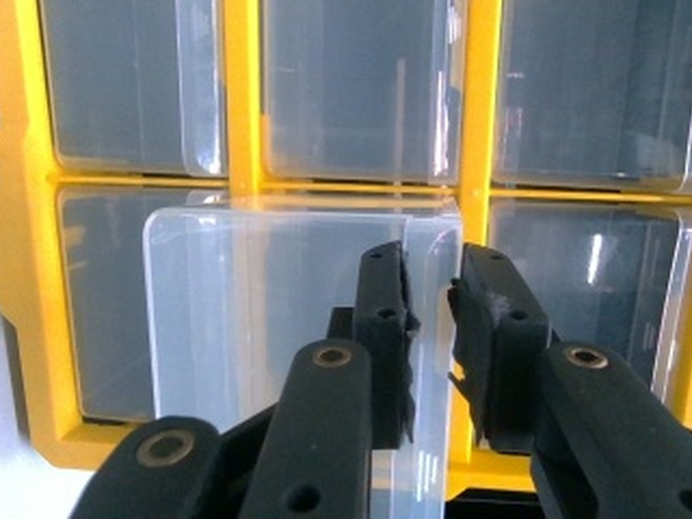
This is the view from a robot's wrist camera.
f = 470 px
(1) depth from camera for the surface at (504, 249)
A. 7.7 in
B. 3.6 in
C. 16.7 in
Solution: A. 7.7 in
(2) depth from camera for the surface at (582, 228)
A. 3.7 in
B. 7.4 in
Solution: B. 7.4 in
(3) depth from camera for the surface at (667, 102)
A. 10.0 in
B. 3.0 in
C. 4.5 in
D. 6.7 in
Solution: D. 6.7 in
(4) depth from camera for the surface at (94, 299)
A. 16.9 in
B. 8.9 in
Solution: B. 8.9 in
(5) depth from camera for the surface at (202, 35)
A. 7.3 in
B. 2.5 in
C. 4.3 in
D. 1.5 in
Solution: A. 7.3 in
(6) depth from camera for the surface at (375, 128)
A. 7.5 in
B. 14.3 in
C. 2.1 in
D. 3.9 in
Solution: A. 7.5 in
